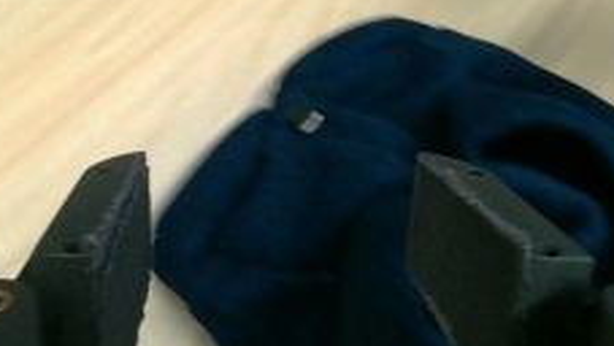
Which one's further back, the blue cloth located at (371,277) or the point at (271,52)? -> point at (271,52)
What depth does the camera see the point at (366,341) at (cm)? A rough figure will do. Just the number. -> 17
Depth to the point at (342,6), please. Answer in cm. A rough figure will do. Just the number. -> 29
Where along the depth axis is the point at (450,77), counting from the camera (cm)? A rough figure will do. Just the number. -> 24
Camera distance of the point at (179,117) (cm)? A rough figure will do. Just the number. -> 25
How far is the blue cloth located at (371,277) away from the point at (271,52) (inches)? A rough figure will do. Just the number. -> 5
